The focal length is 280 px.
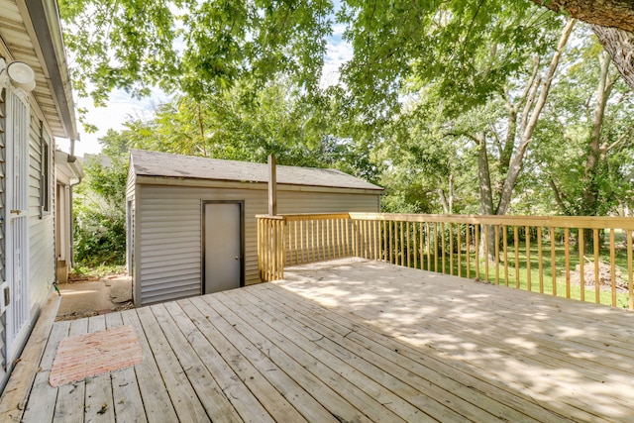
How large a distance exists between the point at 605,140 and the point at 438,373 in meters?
15.2

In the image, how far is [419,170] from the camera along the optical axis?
40.2 feet

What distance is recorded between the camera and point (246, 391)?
1.82m

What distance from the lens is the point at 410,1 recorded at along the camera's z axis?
10.5ft

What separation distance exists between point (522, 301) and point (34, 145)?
6.20 metres

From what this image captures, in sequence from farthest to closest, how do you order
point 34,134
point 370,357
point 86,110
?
point 86,110 > point 34,134 > point 370,357

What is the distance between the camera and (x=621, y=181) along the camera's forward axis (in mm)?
10500

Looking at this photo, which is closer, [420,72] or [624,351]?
[624,351]

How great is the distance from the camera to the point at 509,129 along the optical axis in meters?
11.9

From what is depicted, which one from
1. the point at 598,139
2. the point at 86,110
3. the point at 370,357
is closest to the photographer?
the point at 370,357

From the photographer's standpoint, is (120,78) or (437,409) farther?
(120,78)

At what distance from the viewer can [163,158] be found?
22.1 feet

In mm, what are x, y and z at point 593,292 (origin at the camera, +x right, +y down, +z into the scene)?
(6955, 2040, 6938)

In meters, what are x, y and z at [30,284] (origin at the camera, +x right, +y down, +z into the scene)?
(-2.89, 0.74, 2.78)

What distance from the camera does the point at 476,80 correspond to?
15.4 ft

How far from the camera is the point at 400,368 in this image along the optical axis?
6.75 ft

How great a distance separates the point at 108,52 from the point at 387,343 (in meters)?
6.19

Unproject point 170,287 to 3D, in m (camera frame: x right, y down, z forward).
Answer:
(-2.99, 1.56, 5.65)

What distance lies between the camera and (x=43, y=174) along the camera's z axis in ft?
12.4

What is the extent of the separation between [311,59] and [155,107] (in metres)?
14.6

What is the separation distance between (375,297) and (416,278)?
1.21 metres

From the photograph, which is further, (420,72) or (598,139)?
(598,139)

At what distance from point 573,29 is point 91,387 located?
13606mm
